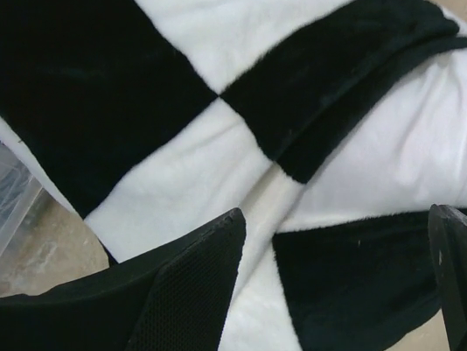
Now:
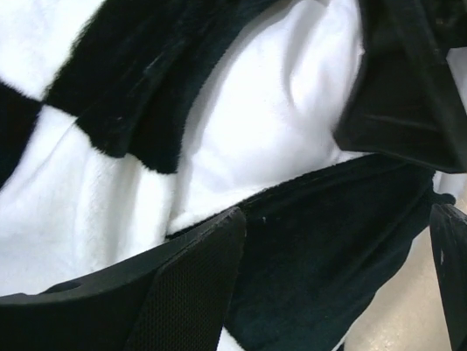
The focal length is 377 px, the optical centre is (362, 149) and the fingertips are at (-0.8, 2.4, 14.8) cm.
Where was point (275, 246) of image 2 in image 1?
[359, 266]
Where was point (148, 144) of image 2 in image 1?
[295, 155]
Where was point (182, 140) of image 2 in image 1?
[325, 158]
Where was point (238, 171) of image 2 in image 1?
[349, 195]
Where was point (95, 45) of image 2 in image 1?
[278, 64]
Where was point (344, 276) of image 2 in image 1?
[403, 308]
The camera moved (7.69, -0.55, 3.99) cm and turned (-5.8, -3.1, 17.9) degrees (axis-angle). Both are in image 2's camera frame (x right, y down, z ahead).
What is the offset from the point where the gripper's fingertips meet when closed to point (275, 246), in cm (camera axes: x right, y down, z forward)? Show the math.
Same point in image 1: (359, 266)
Lens distortion: small
Corrected for the turn = (359, 266) rotated by (5.8, 3.1, -17.9) degrees = (408, 218)
Parallax in x = 408 - 275 = 133 px
Pixels from centre = 408 - 362 = 46 px
Depth = (focal length * move right - pixels from centre * move ahead) / parallax = (377 * 7.69 - 46 * 3.99) / 133 = (2899.13 - 183.54) / 133 = 2715.59 / 133 = 20.4 cm
Right of the camera = (x - centre x) * depth / focal length = (275 - 362) * 20.4 / 377 = -4.7 cm
Down from the camera = (y - centre y) * depth / focal length = (246 - 149) * 20.4 / 377 = 5.2 cm
From the fingertips = (right, down, depth) - fingertips = (-4.7, 5.2, 20.4) - (-0.8, 2.4, 14.8) = (-3.9, 2.8, 5.6) cm
Between the fingers? no
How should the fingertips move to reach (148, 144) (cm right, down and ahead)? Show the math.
Same point in image 1: (295, 155)
Lens distortion: small
Corrected for the turn = (295, 155) rotated by (5.8, 3.1, -17.9) degrees = (315, 135)
Parallax in x = 315 - 148 = 167 px
Pixels from centre = 315 - 362 = -47 px
Depth = (focal length * move right - pixels from centre * move ahead) / parallax = (377 * 7.69 - (-47) * 3.99) / 167 = (2899.13 - (-187.53)) / 167 = 3086.66 / 167 = 18.5 cm
Right of the camera = (x - centre x) * depth / focal length = (148 - 362) * 18.5 / 377 = -10.5 cm
Down from the camera = (y - centre y) * depth / focal length = (144 - 149) * 18.5 / 377 = -0.2 cm
From the fingertips = (right, down, depth) - fingertips = (-10.5, -0.2, 18.5) - (-0.8, 2.4, 14.8) = (-9.7, -2.6, 3.7) cm
Between the fingers? no
